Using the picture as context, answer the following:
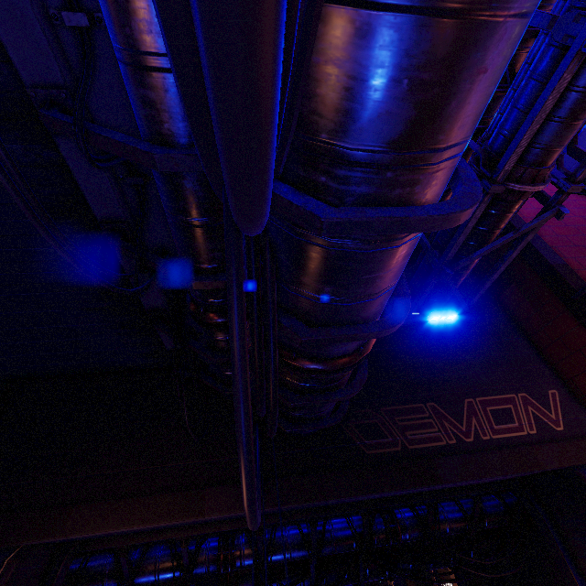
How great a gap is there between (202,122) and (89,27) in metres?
2.25

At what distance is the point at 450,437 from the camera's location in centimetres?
709

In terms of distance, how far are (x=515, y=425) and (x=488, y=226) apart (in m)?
5.05

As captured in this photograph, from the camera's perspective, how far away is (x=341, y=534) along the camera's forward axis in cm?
880

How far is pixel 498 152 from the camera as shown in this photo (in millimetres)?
6379

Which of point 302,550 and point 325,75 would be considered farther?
point 302,550

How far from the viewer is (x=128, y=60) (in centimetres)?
205

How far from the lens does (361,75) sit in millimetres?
1511

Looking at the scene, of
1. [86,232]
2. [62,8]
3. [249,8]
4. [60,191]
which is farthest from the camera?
[86,232]

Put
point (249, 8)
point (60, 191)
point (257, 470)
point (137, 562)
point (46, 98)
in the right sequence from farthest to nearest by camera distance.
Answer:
point (137, 562) → point (257, 470) → point (60, 191) → point (46, 98) → point (249, 8)

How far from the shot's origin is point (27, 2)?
2322 mm

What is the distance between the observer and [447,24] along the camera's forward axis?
4.40 feet

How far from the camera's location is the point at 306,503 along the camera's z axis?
5.96m

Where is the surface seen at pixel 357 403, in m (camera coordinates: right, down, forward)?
(1.66, 2.84, 7.55)

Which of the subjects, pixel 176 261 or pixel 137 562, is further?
pixel 137 562

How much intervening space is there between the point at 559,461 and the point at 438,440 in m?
2.73

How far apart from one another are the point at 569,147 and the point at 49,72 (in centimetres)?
929

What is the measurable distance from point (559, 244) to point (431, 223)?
1035 centimetres

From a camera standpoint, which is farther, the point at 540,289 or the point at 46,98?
the point at 540,289

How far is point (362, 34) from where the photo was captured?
140 cm

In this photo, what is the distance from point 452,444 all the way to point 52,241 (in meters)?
8.37

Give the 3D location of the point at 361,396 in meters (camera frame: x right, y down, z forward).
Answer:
(1.79, 2.71, 7.70)

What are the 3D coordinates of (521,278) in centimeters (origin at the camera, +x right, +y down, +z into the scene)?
(741, -46, 950)
